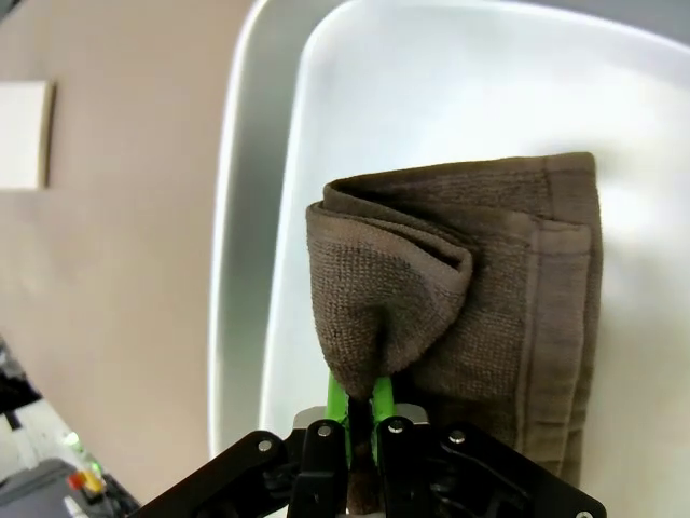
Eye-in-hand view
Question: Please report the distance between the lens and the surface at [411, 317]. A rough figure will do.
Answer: Approx. 12 cm

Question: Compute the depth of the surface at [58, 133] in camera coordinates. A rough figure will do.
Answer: Approx. 28 cm

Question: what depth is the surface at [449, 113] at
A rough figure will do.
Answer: Approx. 13 cm

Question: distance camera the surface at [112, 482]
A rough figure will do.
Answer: Approx. 63 cm

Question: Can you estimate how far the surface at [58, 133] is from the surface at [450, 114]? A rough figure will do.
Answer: Approx. 34 cm

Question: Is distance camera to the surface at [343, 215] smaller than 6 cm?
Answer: No

